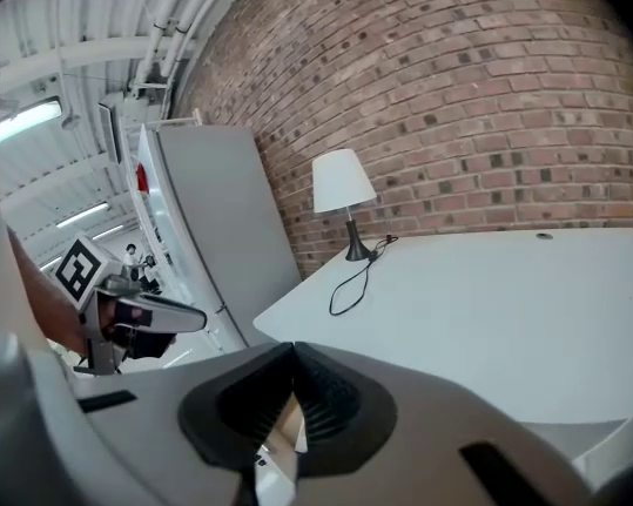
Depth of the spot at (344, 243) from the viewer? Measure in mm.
~898mm.
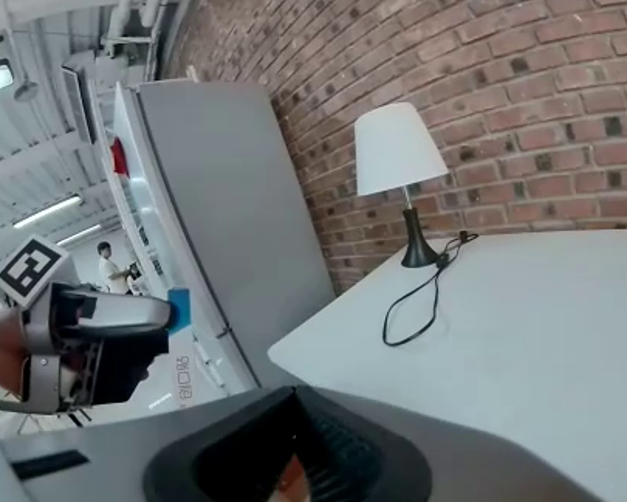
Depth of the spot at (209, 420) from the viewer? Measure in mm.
~64mm.
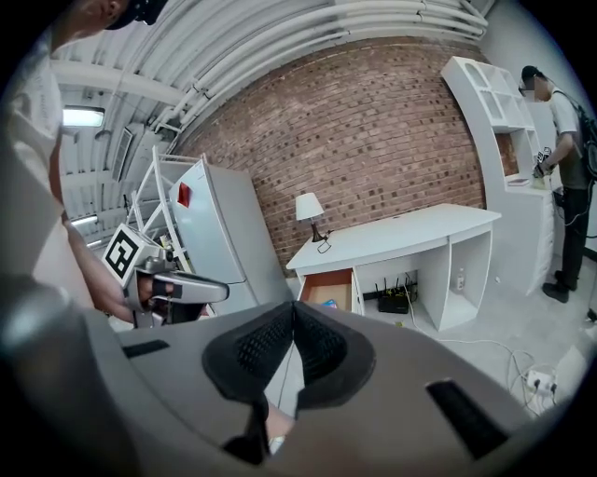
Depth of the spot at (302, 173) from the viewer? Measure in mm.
~1193mm.
